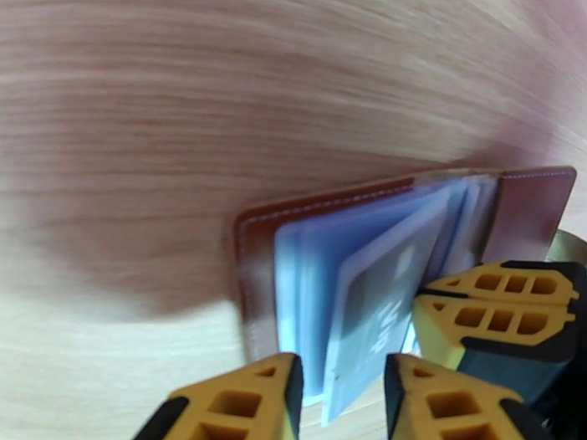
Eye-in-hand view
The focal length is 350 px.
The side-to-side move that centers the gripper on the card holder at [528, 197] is 9 cm to the right.
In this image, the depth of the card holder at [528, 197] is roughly 15 cm.
